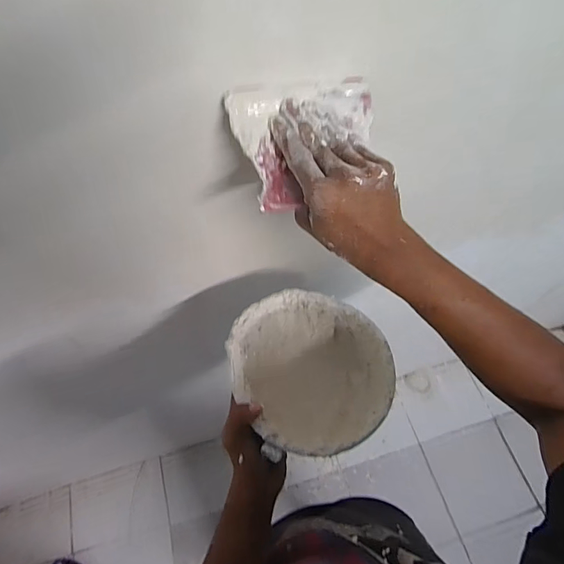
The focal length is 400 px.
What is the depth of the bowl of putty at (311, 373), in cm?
48.9
